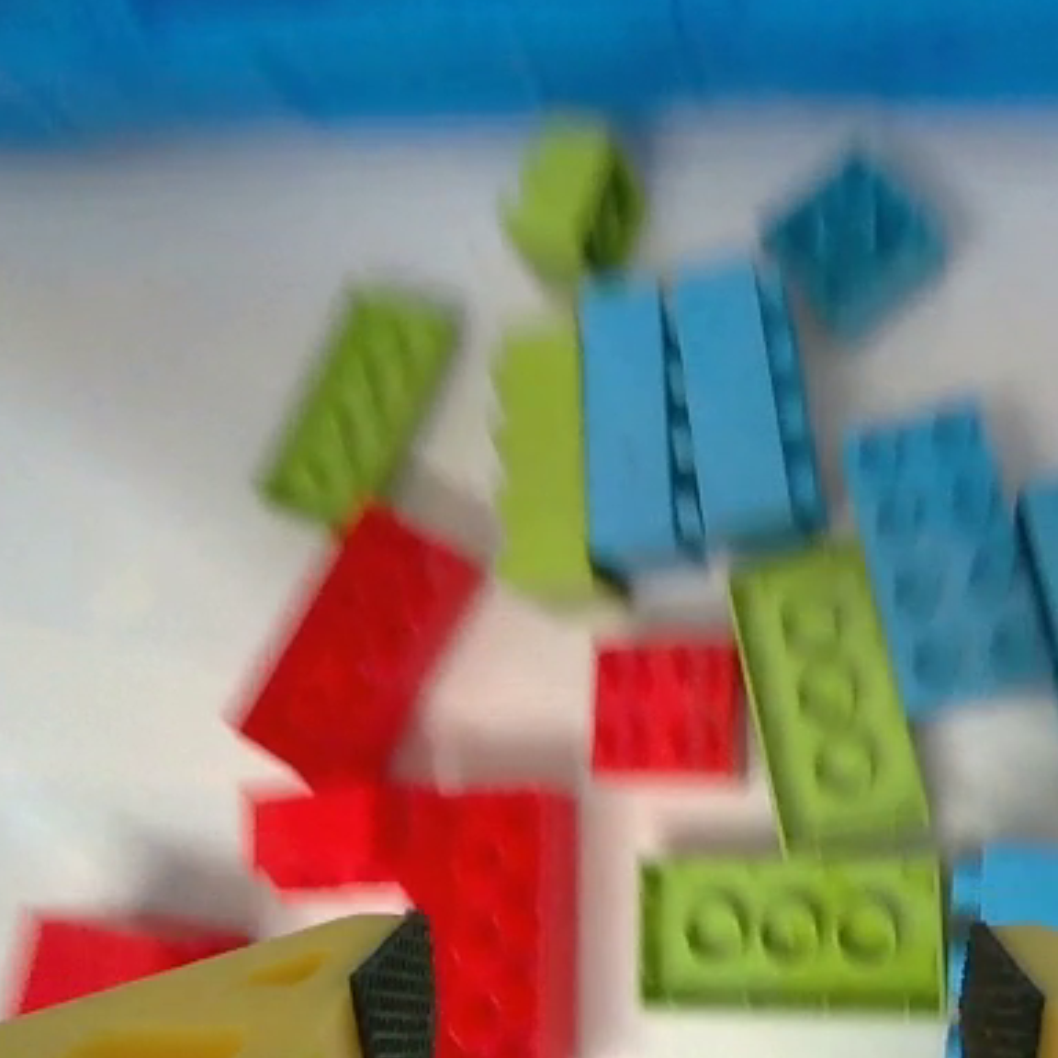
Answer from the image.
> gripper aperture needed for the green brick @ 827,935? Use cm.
Best guess: 3.0 cm.
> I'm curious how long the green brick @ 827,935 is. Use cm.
Around 6.3 cm, longest side.
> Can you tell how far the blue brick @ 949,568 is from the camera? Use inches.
About 9.0 in from the camera.
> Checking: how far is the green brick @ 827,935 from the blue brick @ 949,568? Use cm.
The distance is about 8.1 cm.
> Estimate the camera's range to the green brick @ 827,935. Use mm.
Depth: 226 mm.
